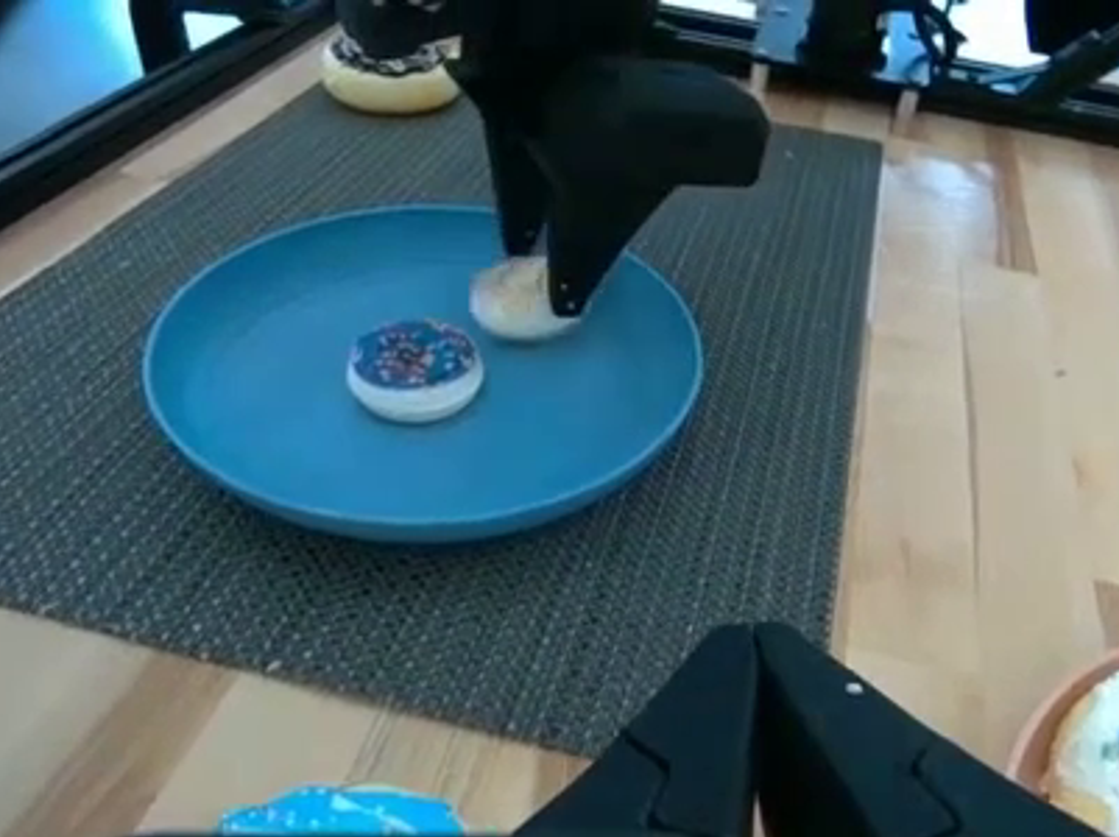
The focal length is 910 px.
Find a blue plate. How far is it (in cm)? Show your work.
Pixel: (573, 417)
Endpoints: (143, 375), (699, 375)
Size in pixels = 699 - 143 = 556 px
Actual size ≈ 20.4 cm
Depth = focal length · actual size / size in pixels = 910 · 20.4 / 556 = 33.4 cm
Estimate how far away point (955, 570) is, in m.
0.343
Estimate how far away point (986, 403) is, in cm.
42.2
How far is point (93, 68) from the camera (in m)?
0.559
